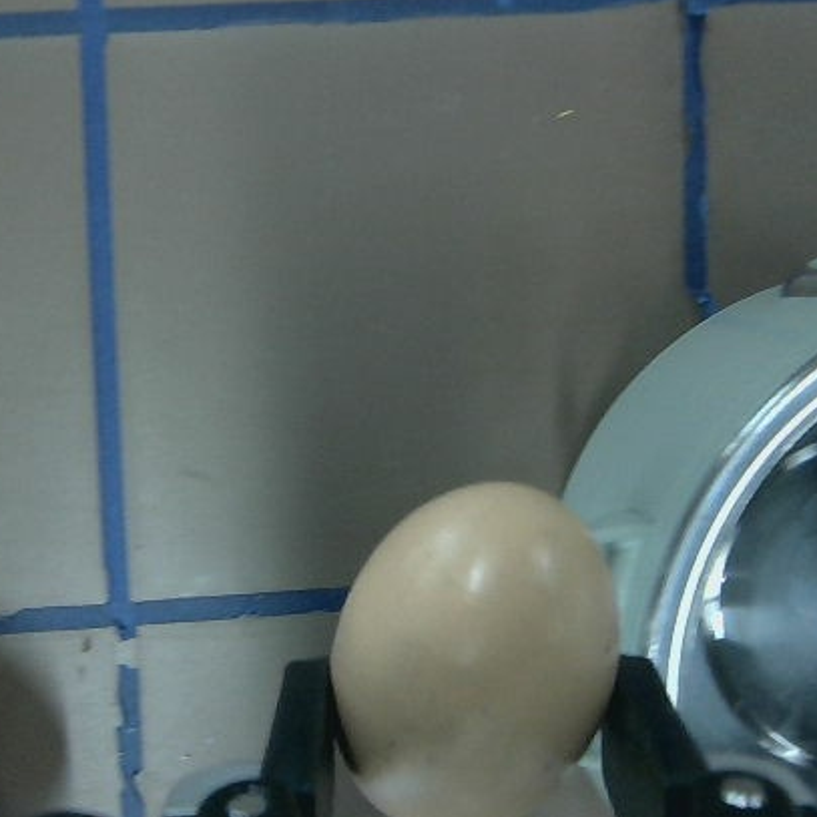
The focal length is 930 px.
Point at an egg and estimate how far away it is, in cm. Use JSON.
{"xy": [474, 657], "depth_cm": 13.1}
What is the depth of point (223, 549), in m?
0.380
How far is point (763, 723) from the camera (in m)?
0.346
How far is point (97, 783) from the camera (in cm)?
38.2
